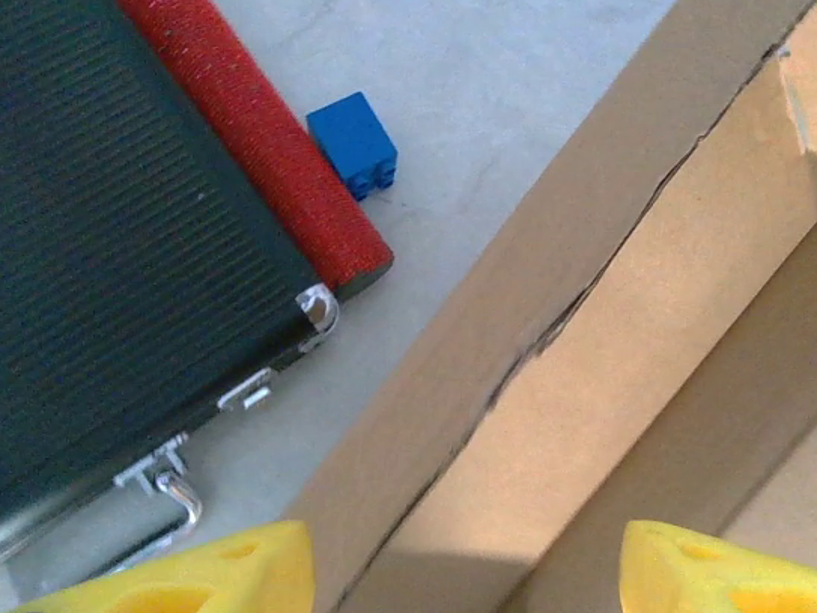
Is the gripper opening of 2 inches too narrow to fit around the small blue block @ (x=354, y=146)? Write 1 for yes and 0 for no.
0
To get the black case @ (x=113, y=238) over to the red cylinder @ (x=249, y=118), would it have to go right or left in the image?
right
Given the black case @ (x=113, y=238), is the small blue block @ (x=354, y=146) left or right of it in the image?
right
